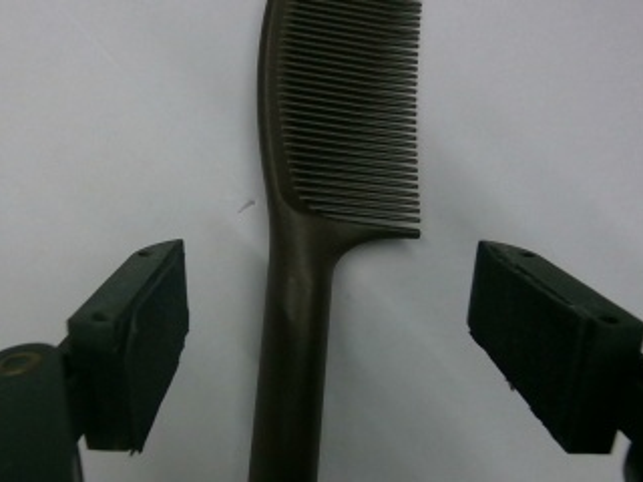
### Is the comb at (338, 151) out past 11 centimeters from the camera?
yes

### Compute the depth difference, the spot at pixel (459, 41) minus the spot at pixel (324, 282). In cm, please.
2.1

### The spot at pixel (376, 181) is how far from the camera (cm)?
14.0

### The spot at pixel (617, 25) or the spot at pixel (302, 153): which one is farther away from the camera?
spot at pixel (617, 25)

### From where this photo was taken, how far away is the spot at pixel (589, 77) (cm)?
15.6

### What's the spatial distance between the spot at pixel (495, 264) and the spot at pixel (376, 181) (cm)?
5.7

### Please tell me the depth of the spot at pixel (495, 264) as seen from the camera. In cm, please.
9.1

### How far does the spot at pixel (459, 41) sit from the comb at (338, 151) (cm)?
5.9

